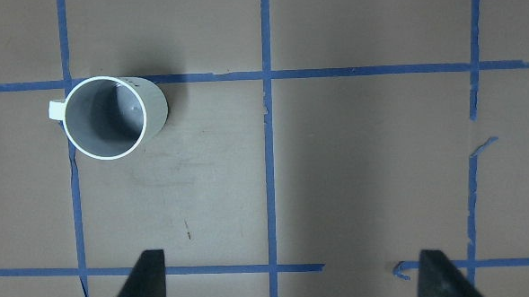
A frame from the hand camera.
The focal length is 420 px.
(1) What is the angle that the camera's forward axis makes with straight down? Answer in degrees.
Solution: 11
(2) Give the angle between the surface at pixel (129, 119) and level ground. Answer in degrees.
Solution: 2
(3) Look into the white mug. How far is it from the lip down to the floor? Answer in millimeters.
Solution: 93
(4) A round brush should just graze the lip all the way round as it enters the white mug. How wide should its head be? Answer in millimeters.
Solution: 80
